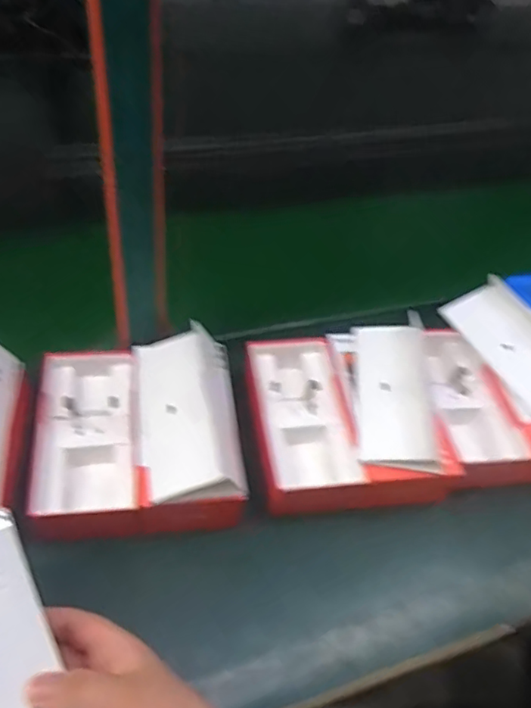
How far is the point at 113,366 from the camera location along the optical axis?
607 millimetres

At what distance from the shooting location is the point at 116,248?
1.744 feet

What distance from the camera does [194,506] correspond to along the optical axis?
50.0cm

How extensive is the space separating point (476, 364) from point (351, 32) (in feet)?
4.430

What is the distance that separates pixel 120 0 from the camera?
0.407 m

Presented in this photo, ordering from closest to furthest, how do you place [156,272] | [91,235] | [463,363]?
[156,272]
[463,363]
[91,235]

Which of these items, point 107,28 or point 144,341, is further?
point 144,341

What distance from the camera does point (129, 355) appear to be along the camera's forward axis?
1.971 ft

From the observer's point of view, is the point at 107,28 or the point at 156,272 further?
the point at 156,272

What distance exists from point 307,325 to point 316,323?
0.015 metres

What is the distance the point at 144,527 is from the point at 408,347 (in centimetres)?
32.1

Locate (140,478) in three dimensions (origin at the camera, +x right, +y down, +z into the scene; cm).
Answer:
(-11.0, 11.0, 50.6)

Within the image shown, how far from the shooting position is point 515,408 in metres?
0.623

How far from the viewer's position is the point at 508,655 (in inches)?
42.38

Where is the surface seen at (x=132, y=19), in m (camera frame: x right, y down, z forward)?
(-0.096, -0.242, 0.422)

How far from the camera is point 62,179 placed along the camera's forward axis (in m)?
0.985

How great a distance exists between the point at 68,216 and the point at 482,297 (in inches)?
28.91

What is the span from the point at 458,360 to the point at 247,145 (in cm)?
61.3

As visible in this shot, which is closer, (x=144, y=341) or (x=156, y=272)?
(x=156, y=272)

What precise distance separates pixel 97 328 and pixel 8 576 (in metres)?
0.884

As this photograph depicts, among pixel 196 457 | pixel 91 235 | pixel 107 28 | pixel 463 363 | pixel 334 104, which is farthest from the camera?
pixel 334 104

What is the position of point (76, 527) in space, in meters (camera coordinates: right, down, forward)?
(-0.161, 0.147, 0.488)

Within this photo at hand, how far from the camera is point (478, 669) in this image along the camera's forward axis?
3.588ft
